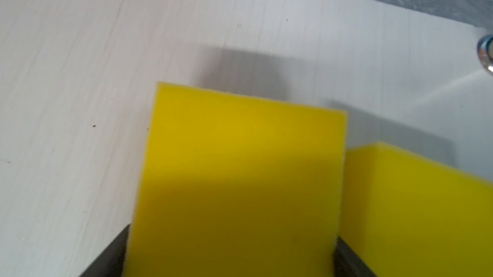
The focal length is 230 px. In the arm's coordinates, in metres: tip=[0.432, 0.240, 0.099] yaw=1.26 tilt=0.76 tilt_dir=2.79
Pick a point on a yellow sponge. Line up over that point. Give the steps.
Yellow sponge: pixel (437, 227)
Going straight down, the gripper lands at: (228, 234)
Gap right in the picture ≈ 0.084 m
Gap up in the picture ≈ 0.003 m
Picture right, in the arm's axes = (cos(yaw), sin(yaw)) = (cos(1.26), sin(1.26)) = (0.306, 0.952)
Picture up, in the arm's axes = (-sin(yaw), cos(yaw)) = (-0.952, 0.306)
Move = gap right * picture right + gap up * picture up = 0.084 * (0.306, 0.952) + 0.003 * (-0.952, 0.306) = (0.023, 0.081) m
New position = tip + move = (0.432, 0.240) + (0.023, 0.081) = (0.455, 0.321) m
Length of the move = sqrt(0.023^2 + 0.081^2) = 0.084 m
Lined up before moving (within 0.02 m)? 0.084 >= 0.02, so no
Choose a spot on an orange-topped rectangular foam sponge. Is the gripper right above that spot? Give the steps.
Orange-topped rectangular foam sponge: pixel (232, 239)
Going straight down, the gripper lands at: (228, 234)
Gap right in the picture ≈ 0.000 m
Gap up in the picture ≈ 0.003 m
Picture right, in the arm's axes = (cos(yaw), sin(yaw)) = (cos(1.26), sin(1.26)) = (0.306, 0.952)
Picture up, in the arm's axes = (-sin(yaw), cos(yaw)) = (-0.952, 0.306)
Move = gap right * picture right + gap up * picture up = 0.000 * (0.306, 0.952) + 0.003 * (-0.952, 0.306) = (-0.003, 0.001) m
New position = tip + move = (0.432, 0.240) + (-0.003, 0.001) = (0.429, 0.241) m
Length of the move = sqrt((-0.003)^2 + 0.001^2) = 0.003 m
Lined up (within 0.02 m)? 0.003 < 0.02, so yes
